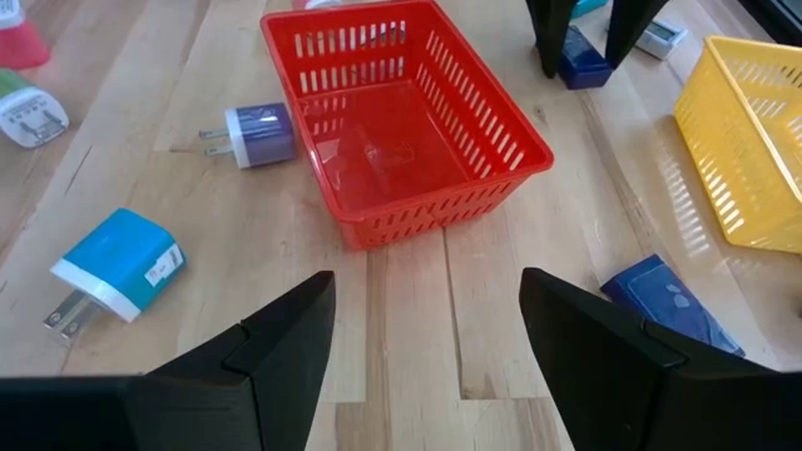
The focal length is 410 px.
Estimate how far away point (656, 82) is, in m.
0.343
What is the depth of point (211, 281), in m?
0.207
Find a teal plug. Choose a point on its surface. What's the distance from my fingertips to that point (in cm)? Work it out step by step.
Where the fingertips would meet: pixel (438, 291), depth ≈ 10.9 cm
Teal plug: pixel (113, 266), depth ≈ 17.2 cm
Forward = object depth - fingertip depth = 17.2 - 10.9 = 6.3 cm
Right of the fingertips ≈ -13.2 cm
Down from the fingertips ≈ 0.0 cm
Straight-line distance = √(forward² + right² + down²) = √(6.3² + (-13.2)² + 0.0²) = 14.6 cm
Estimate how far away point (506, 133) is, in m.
0.221
